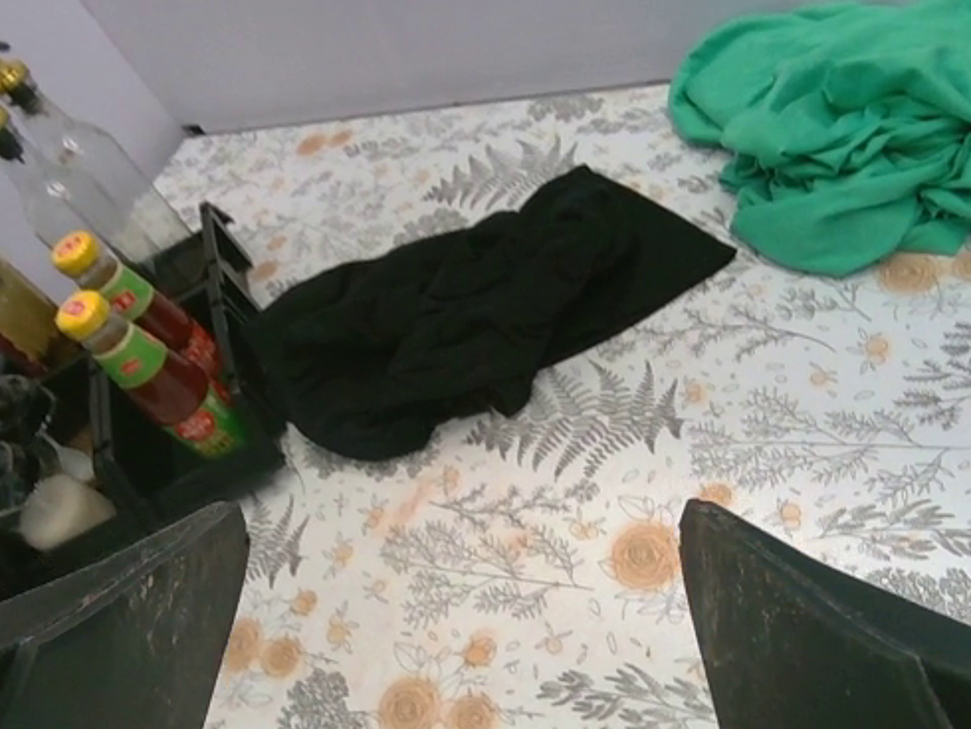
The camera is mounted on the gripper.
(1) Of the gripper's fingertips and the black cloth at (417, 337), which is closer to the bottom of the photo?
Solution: The gripper's fingertips.
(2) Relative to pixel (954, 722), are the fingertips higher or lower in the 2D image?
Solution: Higher.
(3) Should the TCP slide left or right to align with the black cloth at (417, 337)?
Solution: Left.
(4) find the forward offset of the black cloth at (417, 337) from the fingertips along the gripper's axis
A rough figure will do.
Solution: About 32 cm.
